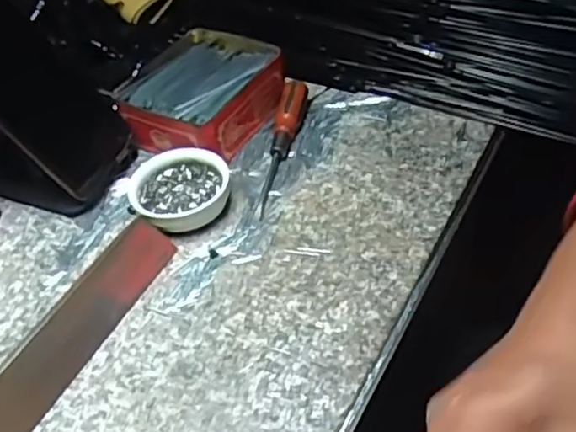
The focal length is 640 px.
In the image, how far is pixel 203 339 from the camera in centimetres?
40.5

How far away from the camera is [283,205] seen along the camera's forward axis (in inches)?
18.97

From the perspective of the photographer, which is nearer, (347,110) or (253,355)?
(253,355)

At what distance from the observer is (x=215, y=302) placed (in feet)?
1.40

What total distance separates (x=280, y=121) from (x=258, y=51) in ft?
0.28

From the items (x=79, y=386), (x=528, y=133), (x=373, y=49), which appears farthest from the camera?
(x=373, y=49)

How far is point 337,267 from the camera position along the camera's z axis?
1.424ft

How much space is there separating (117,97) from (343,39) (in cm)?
21.3

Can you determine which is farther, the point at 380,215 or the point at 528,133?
the point at 528,133

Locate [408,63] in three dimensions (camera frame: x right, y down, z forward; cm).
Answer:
(10.9, -13.8, 57.2)

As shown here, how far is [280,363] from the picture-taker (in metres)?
0.39

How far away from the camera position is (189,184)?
49.6 centimetres

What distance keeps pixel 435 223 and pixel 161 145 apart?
232 millimetres

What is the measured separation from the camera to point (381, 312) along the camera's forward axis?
0.40 metres

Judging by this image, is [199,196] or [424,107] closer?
[199,196]

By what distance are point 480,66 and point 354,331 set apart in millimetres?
290

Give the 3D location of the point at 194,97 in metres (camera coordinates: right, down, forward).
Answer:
(-0.077, -0.098, 0.530)

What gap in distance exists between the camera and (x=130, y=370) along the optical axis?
39.5 cm

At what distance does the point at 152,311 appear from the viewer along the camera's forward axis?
1.401ft

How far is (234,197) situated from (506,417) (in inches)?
12.03

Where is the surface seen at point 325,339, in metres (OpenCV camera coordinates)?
(0.023, 0.077, 0.394)

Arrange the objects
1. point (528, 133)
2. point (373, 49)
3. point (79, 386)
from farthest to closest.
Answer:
1. point (373, 49)
2. point (528, 133)
3. point (79, 386)

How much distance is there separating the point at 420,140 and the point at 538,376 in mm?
311
